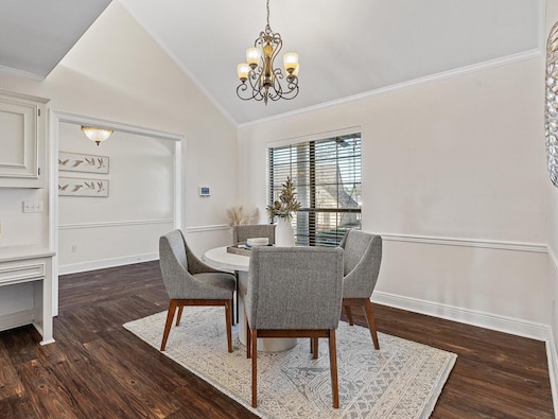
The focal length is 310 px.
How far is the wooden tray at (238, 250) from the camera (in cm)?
260.8
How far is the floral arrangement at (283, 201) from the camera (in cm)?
268.0
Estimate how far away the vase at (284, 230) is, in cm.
262.9
